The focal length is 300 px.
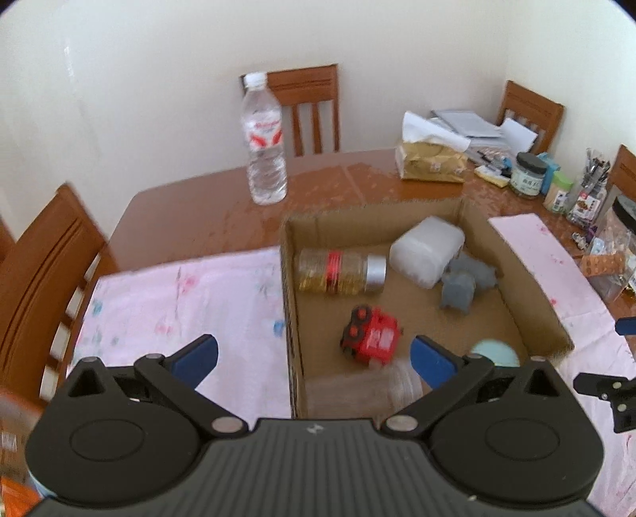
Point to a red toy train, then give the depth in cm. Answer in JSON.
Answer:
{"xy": [372, 336], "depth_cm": 25.4}

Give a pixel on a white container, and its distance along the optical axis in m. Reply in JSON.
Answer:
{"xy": [427, 251], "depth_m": 0.312}

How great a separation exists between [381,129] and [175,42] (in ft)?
3.238

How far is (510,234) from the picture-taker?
0.406 meters

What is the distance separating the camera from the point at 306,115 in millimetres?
1104

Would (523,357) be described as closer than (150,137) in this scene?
Yes

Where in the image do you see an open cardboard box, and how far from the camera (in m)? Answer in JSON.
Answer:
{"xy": [289, 318], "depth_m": 0.244}

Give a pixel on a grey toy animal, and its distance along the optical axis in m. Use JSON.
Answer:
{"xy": [463, 286], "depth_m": 0.266}

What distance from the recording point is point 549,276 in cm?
33.8

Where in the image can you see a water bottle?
(264, 139)

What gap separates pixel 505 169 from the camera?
0.535 meters

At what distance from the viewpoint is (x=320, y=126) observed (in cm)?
113.9

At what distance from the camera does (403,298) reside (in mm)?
323

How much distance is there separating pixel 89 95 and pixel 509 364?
5.044 ft

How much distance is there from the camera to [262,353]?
29.8 cm

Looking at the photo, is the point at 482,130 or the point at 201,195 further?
the point at 482,130

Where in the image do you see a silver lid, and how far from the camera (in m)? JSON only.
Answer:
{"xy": [375, 273], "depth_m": 0.301}

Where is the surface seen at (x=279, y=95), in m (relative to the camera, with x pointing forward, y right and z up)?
(1.016, -0.139, 0.672)

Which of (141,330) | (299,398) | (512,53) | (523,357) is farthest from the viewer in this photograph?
(512,53)

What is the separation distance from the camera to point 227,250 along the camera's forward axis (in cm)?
42.2

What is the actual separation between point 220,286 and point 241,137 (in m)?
1.001

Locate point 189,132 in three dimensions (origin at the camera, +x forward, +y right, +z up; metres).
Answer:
(1.089, -0.534, 0.576)

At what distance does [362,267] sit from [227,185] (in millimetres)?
383
